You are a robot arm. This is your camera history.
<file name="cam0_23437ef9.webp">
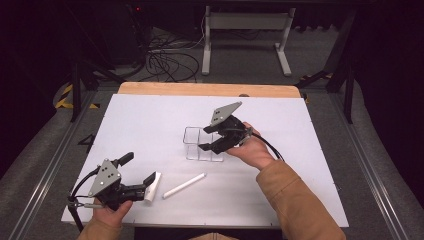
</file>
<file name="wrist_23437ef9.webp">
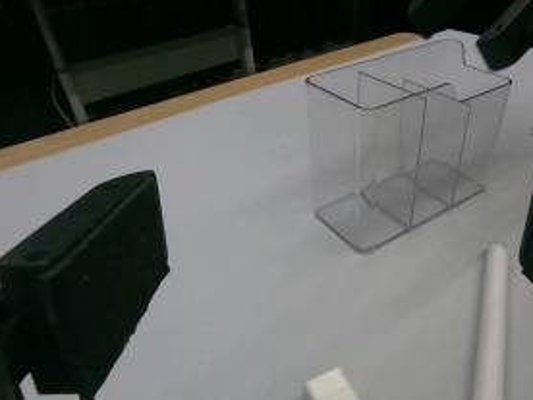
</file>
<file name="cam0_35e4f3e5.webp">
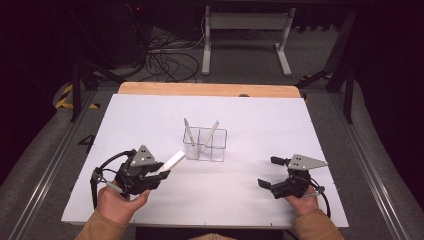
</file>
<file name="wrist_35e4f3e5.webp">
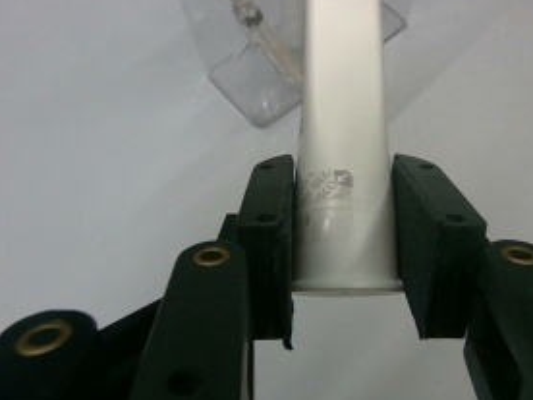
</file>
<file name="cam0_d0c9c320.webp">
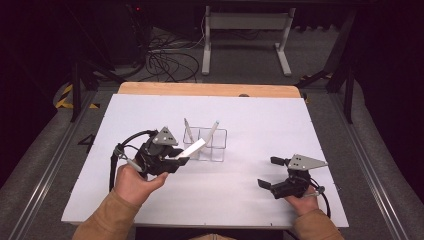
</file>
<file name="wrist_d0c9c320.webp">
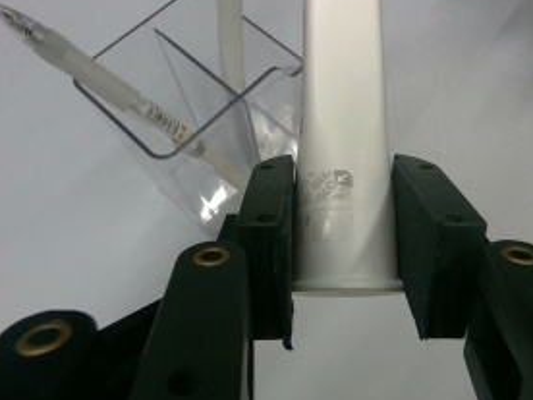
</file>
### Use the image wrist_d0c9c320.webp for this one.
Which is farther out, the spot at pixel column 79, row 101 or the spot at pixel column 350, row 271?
spot at pixel column 79, row 101

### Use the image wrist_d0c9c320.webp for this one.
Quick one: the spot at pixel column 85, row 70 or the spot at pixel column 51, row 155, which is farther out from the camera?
spot at pixel column 51, row 155

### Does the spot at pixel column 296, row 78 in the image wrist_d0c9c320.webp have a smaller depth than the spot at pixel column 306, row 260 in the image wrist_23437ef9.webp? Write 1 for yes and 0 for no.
1

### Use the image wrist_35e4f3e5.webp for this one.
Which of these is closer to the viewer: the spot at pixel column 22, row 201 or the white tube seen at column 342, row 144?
white tube seen at column 342, row 144

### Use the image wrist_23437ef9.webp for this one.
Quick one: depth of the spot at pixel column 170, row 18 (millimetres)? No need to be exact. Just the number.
2132

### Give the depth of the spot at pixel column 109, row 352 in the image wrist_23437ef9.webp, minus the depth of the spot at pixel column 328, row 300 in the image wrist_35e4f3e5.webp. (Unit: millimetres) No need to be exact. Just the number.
-132

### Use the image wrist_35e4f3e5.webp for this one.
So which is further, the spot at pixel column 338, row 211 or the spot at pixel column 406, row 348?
spot at pixel column 406, row 348

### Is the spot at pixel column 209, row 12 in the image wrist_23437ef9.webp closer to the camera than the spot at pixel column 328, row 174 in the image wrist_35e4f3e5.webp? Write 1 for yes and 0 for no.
0

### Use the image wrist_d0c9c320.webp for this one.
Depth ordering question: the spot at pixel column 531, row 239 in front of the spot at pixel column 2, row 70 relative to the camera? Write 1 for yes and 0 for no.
1

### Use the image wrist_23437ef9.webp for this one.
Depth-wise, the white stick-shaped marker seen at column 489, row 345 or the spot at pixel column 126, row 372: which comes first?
white stick-shaped marker seen at column 489, row 345

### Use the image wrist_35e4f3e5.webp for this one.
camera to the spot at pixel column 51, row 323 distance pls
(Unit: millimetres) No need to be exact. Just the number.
67

